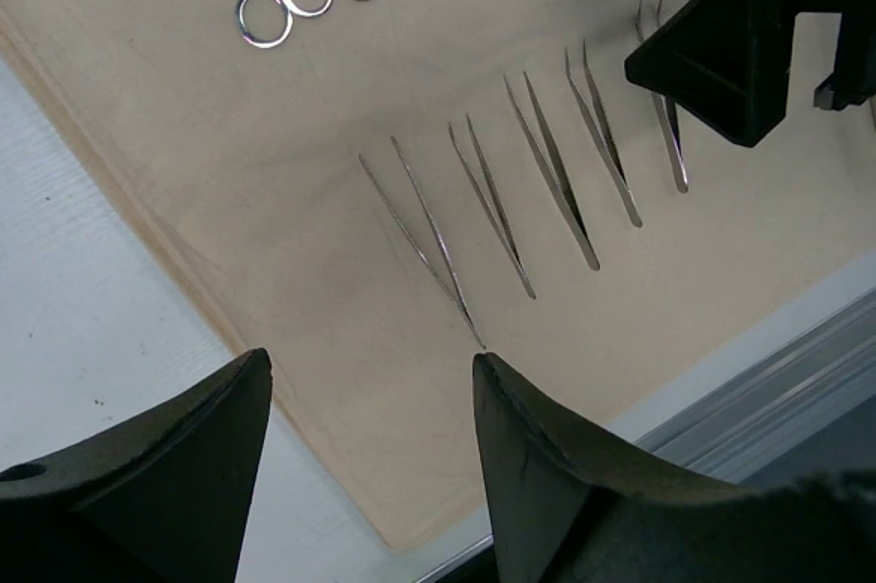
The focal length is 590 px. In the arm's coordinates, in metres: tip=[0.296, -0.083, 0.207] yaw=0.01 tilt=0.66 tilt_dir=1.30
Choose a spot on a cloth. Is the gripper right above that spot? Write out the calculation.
Cloth: at (221, 143)
Where the gripper would land: (316, 241)
Gap right in the image ~ -0.048 m
Gap up in the image ~ 0.053 m
Image right, in the arm's axes = (cos(yaw), sin(yaw)) = (cos(0.01), sin(0.01)) = (1.000, 0.010)
Image up, in the arm's axes = (-sin(yaw), cos(yaw)) = (-0.010, 1.000)
Move = gap right * image right + gap up * image up = -0.048 * (1.000, 0.010) + 0.053 * (-0.010, 1.000) = (-0.049, 0.053) m
Goal = tip + move = (0.296, -0.083) + (-0.049, 0.053) = (0.247, -0.030) m
Length of the move = sqrt((-0.049)**2 + 0.053**2) = 0.072 m
Lined up (within 0.02 m)? 0.072 >= 0.02, so no
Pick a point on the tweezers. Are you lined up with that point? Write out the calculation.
Tweezers: at (458, 297)
Where the gripper would land: (316, 241)
Gap right in the image ~ 0.085 m
Gap up in the image ~ -0.037 m
Image right, in the arm's axes = (cos(yaw), sin(yaw)) = (cos(0.01), sin(0.01)) = (1.000, 0.010)
Image up, in the arm's axes = (-sin(yaw), cos(yaw)) = (-0.010, 1.000)
Move = gap right * image right + gap up * image up = 0.085 * (1.000, 0.010) + (-0.037) * (-0.010, 1.000) = (0.085, -0.036) m
Goal = tip + move = (0.296, -0.083) + (0.085, -0.036) = (0.381, -0.119) m
Length of the move = sqrt(0.085**2 + (-0.036)**2) = 0.092 m
Lined up (within 0.02 m)? 0.092 >= 0.02, so no
